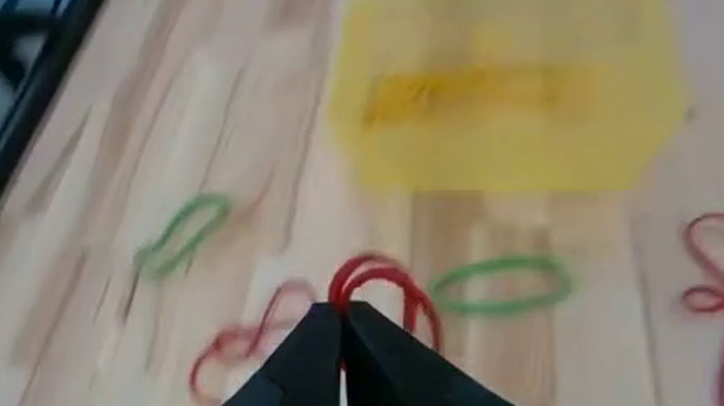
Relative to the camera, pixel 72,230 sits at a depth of 15.4 inches.
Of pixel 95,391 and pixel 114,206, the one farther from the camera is pixel 114,206.
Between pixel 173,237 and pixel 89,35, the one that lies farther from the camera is pixel 89,35.
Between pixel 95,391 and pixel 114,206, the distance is 5.5 inches.
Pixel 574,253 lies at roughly 13.2 inches from the camera.
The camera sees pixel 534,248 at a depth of 13.4 inches.
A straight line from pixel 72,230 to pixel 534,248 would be 12.4 inches long.
